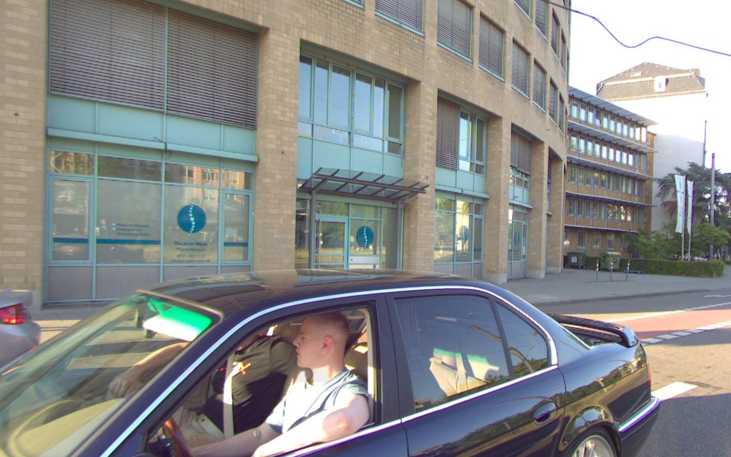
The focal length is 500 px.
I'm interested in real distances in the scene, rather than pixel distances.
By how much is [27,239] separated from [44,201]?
39.7 inches

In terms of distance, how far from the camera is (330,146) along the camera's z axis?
15184mm

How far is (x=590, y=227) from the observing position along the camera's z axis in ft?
161

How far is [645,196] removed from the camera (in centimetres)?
5612

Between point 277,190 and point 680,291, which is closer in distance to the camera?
point 277,190

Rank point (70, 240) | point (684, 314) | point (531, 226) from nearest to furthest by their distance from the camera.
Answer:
point (70, 240) < point (684, 314) < point (531, 226)

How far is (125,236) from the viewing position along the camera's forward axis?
12054 mm

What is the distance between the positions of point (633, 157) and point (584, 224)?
15.6 m

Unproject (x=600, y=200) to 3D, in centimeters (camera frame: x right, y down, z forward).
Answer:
(2465, -282, 5028)

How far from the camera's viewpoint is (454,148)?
62.7 feet

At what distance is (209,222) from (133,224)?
1752 millimetres

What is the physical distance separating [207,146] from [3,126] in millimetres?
4075

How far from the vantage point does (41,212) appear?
34.7 feet

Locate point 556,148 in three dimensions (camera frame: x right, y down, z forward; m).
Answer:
(10.64, -4.29, 27.00)

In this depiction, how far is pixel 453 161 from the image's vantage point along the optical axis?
1892 cm

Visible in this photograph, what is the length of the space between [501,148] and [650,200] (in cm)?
4803

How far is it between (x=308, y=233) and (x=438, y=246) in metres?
5.75

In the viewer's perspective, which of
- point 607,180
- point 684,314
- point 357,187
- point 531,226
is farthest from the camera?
point 607,180

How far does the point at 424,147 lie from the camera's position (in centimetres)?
1665

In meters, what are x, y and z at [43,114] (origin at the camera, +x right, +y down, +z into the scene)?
(-6.45, -2.20, 10.61)

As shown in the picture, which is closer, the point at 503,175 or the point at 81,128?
the point at 81,128

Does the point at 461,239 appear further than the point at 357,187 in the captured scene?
Yes

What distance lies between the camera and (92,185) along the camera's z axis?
1171 centimetres
